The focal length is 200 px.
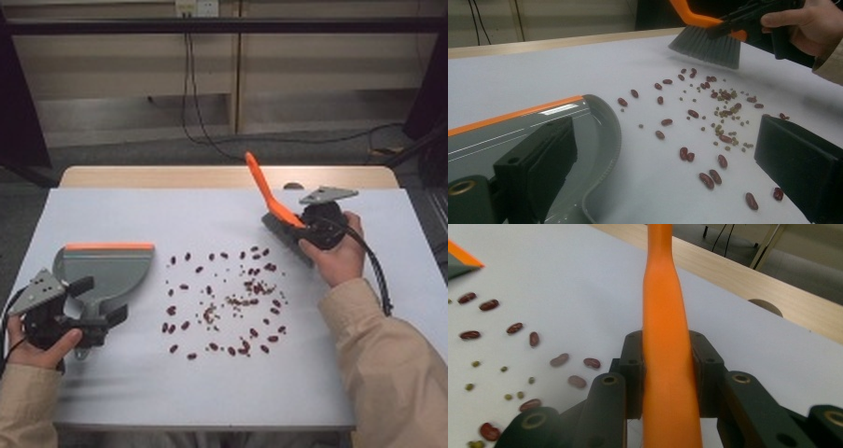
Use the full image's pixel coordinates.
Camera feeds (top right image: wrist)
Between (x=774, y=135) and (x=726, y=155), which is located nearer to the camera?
(x=774, y=135)

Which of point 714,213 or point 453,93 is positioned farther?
point 453,93

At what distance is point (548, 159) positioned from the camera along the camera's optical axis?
68mm

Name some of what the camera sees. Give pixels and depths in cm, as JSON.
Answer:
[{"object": "bristles", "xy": [706, 45], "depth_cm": 41.1}]

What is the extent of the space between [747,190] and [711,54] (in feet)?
0.948

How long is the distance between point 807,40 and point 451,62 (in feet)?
1.730

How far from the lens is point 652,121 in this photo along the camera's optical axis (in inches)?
9.89

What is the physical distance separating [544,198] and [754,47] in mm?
652

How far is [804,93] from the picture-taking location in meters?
0.386

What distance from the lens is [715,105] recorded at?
0.302m

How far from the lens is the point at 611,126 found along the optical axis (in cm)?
20.4

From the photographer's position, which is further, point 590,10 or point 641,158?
point 590,10

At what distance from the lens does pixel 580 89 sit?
0.283m

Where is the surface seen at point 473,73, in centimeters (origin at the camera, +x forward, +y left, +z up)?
(27.2, 23.3, 5.3)

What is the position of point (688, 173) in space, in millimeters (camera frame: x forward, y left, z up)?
(198, -42, -60)

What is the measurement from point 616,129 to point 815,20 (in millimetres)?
322

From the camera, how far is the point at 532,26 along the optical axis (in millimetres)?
1268

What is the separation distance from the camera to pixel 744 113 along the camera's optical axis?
11.74 inches
